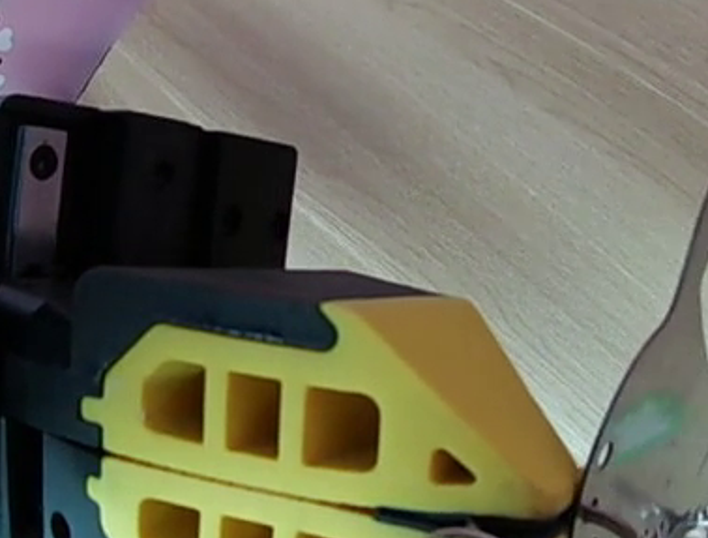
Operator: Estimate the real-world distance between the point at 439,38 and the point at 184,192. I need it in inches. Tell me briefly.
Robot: Roughly 14.4 inches.
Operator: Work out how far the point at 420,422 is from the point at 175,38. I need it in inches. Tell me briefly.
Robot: They're about 22.9 inches apart.
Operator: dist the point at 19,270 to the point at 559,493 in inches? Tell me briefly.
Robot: About 3.6 inches, straight-line.
